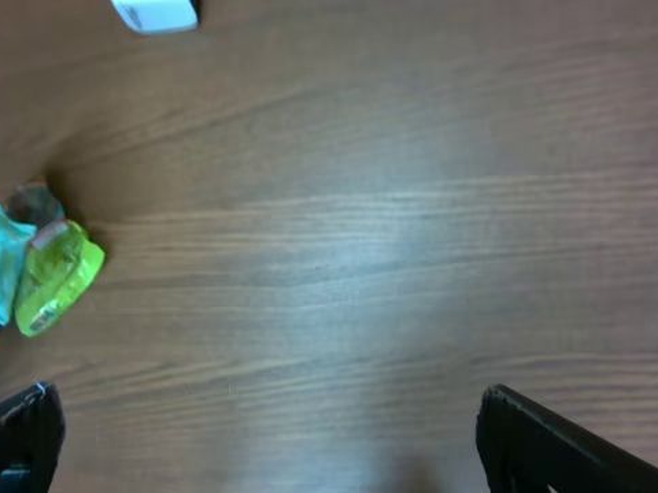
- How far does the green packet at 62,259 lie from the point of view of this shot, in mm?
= 492
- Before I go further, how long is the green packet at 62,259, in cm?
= 12.1
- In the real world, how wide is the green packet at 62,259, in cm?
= 7.0
